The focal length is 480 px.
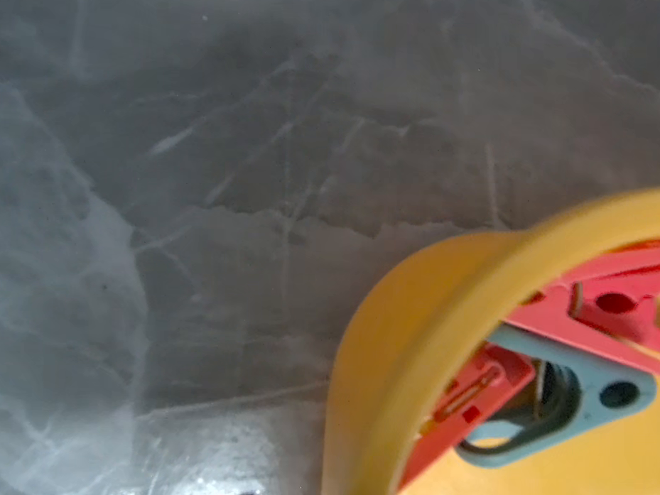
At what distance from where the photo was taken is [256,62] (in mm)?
116

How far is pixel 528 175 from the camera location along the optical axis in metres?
0.13

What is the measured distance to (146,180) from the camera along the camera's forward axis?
114mm

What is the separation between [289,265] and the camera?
0.403 ft

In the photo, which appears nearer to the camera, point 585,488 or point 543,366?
point 543,366

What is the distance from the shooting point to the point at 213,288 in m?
0.12

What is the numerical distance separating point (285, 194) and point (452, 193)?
45mm

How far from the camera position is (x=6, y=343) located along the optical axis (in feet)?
0.37

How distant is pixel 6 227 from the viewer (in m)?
0.11

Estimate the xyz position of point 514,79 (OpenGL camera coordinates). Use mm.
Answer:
(49, 42, -129)

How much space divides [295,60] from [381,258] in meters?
0.05

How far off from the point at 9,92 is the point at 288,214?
0.224 ft

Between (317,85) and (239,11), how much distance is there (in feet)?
0.08

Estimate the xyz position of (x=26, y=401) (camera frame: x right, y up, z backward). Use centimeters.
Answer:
(-7.4, -3.5, -11.4)

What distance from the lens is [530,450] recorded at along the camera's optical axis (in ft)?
0.40

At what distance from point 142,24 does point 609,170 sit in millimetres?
130

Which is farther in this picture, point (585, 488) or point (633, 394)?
point (585, 488)

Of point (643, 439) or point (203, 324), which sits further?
point (643, 439)

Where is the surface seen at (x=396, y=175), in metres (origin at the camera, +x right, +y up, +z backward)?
(0.017, 0.018, -0.126)

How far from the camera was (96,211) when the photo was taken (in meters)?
0.11

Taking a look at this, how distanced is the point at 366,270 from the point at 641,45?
98 mm
